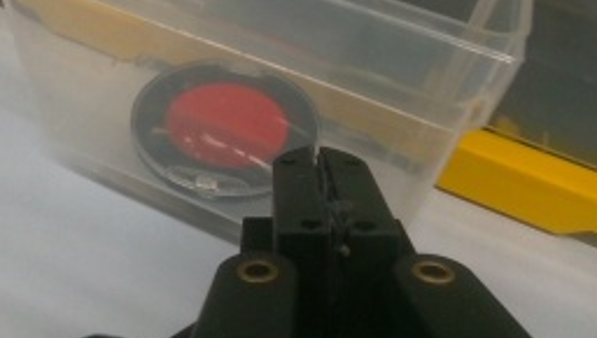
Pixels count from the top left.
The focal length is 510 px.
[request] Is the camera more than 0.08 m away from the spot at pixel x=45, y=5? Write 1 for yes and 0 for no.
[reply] 1
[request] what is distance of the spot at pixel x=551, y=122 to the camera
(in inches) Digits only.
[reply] 7.3
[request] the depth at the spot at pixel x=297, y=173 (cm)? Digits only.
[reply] 9.4
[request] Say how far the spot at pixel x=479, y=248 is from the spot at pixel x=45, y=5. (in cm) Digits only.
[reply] 16.0
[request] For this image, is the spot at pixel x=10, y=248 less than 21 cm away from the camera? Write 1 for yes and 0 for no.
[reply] 1
